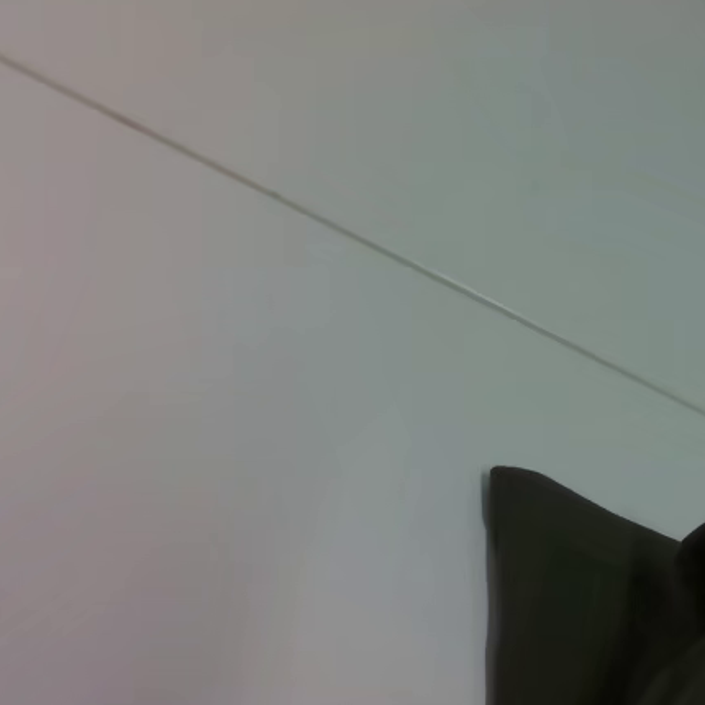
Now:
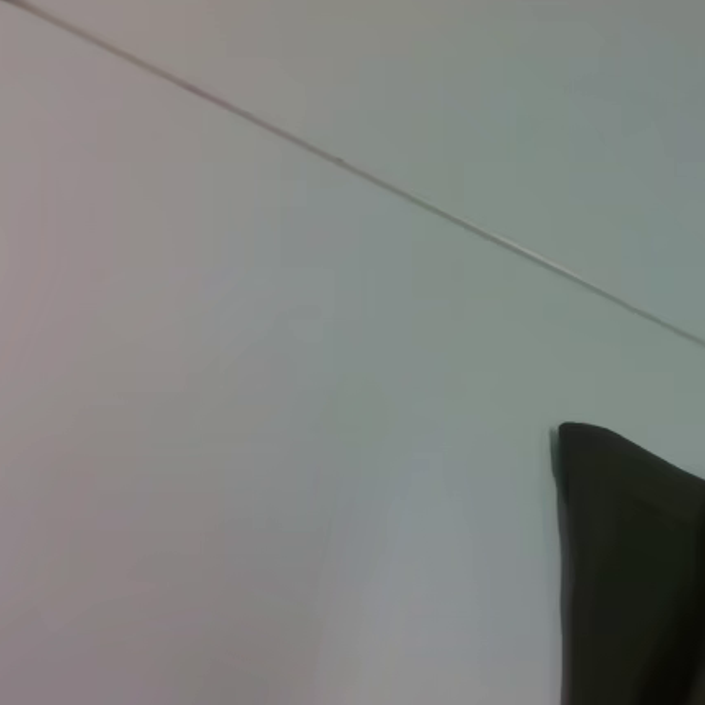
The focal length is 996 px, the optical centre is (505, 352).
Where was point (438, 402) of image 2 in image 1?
[369, 446]
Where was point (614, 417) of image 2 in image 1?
[547, 458]
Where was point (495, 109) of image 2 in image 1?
[440, 140]
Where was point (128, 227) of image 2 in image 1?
[53, 267]
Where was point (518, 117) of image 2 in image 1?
[463, 148]
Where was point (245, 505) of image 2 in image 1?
[163, 559]
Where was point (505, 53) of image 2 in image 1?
[452, 82]
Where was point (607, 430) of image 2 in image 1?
[539, 474]
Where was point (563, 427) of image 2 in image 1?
[494, 470]
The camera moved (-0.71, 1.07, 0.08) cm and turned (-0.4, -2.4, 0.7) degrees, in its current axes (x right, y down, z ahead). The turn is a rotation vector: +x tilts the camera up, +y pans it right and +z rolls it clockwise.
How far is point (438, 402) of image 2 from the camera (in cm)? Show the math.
Match in image 1: (369, 446)
Lens distortion: small
Corrected for the turn = (369, 446) rotated by (0.4, 2.4, -0.7) degrees = (412, 440)
Disparity in y = 440 - 402 = 38 px
Pixels from centre = 440 - 352 = 88 px
Depth = (focal length * move down - pixels from centre * move ahead) / disparity = (996 * 1.07 - 88 * 0.08) / 38 = (1065.72 - 7.04) / 38 = 1058.68 / 38 = 27.9 cm
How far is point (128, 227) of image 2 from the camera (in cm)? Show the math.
Match in image 1: (53, 267)
Lens distortion: small
Corrected for the turn = (53, 267) rotated by (0.4, 2.4, -0.7) degrees = (101, 267)
Disparity in y = 267 - 227 = 40 px
Pixels from centre = 267 - 352 = -85 px
Depth = (focal length * move down - pixels from centre * move ahead) / disparity = (996 * 1.07 - (-85) * 0.08) / 40 = (1065.72 - (-6.8)) / 40 = 1072.52 / 40 = 26.8 cm
